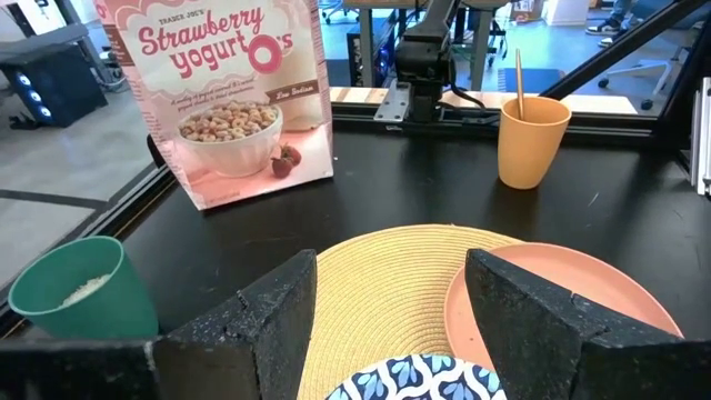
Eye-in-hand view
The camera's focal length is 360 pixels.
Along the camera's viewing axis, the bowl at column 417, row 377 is 26 centimetres out.
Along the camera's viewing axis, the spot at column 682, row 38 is 251 centimetres out.
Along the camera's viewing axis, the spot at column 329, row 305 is 36 centimetres out.
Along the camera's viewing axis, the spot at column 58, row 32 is 291 centimetres out.
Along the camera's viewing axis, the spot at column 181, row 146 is 45 centimetres out.
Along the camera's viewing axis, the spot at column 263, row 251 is 43 centimetres out.
